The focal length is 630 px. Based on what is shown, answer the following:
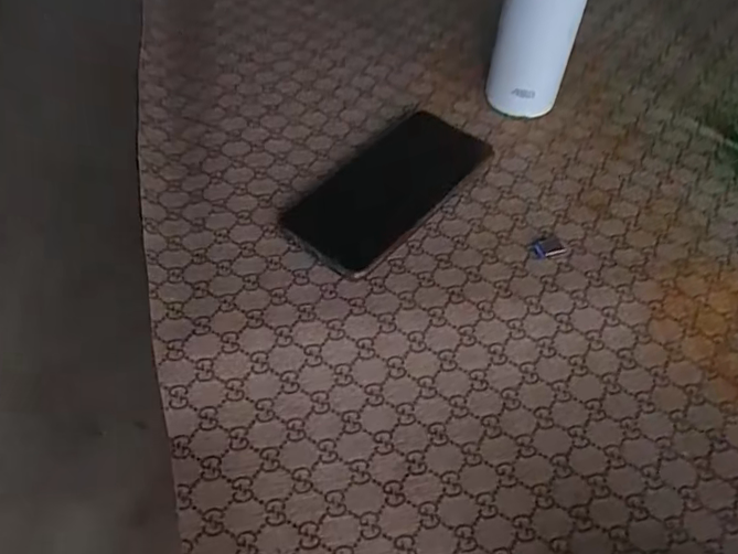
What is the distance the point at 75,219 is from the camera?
135.4 centimetres

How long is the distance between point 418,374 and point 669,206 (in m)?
0.237

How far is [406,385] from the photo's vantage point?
15.31 inches

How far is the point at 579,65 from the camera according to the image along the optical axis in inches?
22.59

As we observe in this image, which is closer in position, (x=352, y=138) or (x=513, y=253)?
(x=513, y=253)

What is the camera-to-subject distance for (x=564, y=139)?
1.693ft

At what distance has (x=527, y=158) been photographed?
1.652ft

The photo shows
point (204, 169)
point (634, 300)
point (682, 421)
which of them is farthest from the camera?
point (204, 169)

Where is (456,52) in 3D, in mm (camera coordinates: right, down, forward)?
(88, -226, 636)

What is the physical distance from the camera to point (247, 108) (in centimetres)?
57.4

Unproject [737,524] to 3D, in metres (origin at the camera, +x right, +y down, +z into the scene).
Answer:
(0.201, 0.135, 0.344)

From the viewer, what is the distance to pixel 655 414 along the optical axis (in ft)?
1.250

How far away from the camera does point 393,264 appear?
43.4cm

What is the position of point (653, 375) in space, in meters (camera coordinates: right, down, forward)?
(0.179, 0.062, 0.395)

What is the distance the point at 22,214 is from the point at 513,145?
4.092 ft

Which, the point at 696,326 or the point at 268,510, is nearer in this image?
the point at 268,510

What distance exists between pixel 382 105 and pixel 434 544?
0.381 metres

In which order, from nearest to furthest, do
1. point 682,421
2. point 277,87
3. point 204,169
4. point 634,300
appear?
point 682,421 < point 634,300 < point 204,169 < point 277,87

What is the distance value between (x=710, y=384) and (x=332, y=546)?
0.250 meters

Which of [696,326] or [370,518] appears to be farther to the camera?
[696,326]

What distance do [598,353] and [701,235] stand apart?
0.129 metres

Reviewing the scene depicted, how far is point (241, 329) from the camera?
0.399 m

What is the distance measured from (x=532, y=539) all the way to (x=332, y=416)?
130mm
